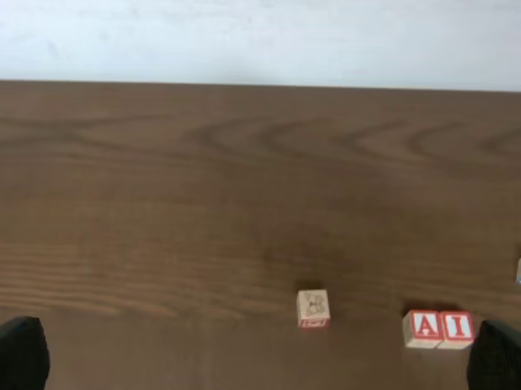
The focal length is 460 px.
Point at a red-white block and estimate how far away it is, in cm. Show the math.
Pixel: (423, 336)
Edges: (403, 329), (440, 329)
Apparent size = 440 - 403 = 37 px
Real size: about 3.6 cm
Distance = focal length * real size / apparent size = 460 * 3.6 / 37 = 44.8 cm
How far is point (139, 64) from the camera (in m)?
0.718
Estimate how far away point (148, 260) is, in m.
0.537
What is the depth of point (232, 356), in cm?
47.8
